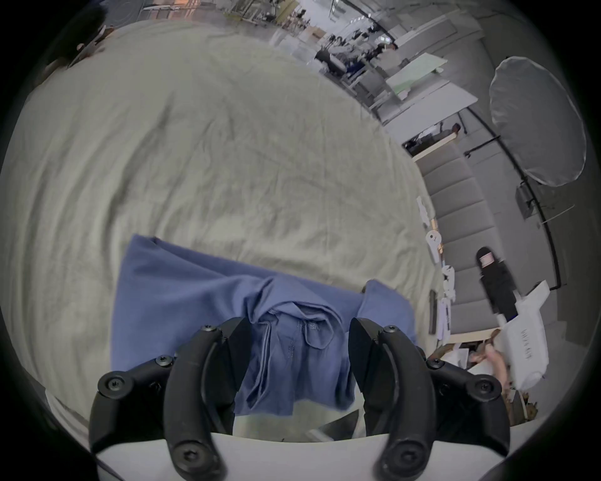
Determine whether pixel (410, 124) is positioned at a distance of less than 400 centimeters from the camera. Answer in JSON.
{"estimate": true}
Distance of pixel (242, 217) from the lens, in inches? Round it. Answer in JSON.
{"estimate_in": 8}
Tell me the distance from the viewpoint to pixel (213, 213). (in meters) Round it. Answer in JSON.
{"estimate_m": 0.17}
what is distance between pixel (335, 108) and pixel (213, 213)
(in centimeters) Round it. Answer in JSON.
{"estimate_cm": 55}
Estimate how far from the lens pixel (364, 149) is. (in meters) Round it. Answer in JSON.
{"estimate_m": 0.48}
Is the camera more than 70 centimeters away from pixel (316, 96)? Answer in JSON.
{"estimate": false}
